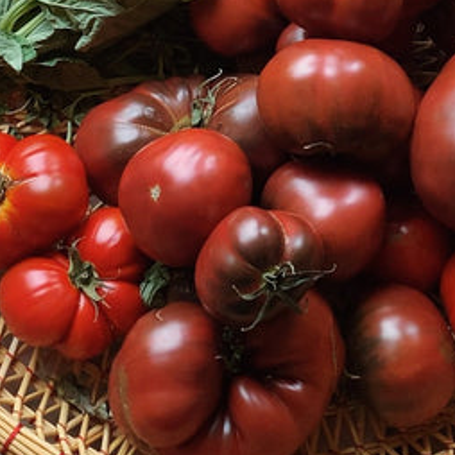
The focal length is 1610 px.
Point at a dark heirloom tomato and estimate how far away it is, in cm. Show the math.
Pixel: (226, 387)
Edge pixels: (111, 407), (341, 368)
Size in pixels = sqrt((341 - 111)^2 + (407 - 368)^2) = 233 px
Real size ≈ 11.5 cm
Distance = focal length * real size / size in pixels = 1610 * 11.5 / 233 = 79.5 cm
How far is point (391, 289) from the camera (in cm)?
85.1
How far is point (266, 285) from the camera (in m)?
0.754
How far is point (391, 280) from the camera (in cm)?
86.6
